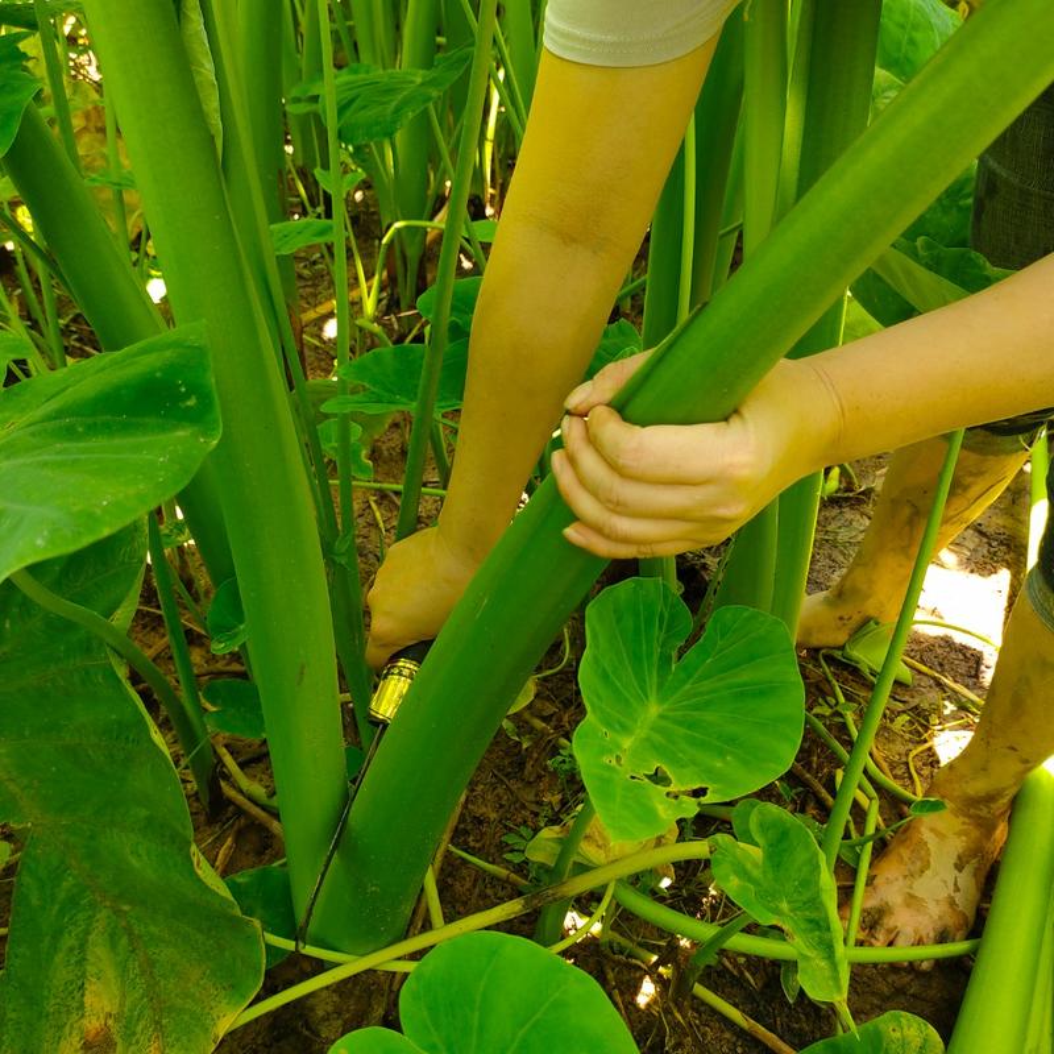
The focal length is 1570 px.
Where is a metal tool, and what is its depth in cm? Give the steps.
Position in the image: (381, 717)
Endpoints: (297, 943), (420, 640)
Apparent span = √((420 − 297)² + (943 − 640)²) = 327 px
Real span ≈ 19.0 cm
Distance from the camera = focal length × real span / apparent span = 1570 × 19.0 / 327 = 91.2 cm
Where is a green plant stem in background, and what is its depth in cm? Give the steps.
Position in the image: (485, 921)
Endpoints: (232, 1028), (702, 842)
Apparent span = √((702 − 232)² + (1028 − 842)²) = 505 px
Real span ≈ 28.0 cm
Distance from the camera = focal length × real span / apparent span = 1570 × 28.0 / 505 = 87.0 cm
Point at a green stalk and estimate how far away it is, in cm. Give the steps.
Position in the image: (889, 660)
Endpoints: (830, 866), (961, 431)
Apparent span = √((961 − 830)² + (866 − 431)²) = 454 px
Real span ≈ 26.9 cm
Distance from the camera = focal length × real span / apparent span = 1570 × 26.9 / 454 = 93.0 cm
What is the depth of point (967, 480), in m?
1.227
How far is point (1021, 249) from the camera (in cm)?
110.4
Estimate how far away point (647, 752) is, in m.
0.783
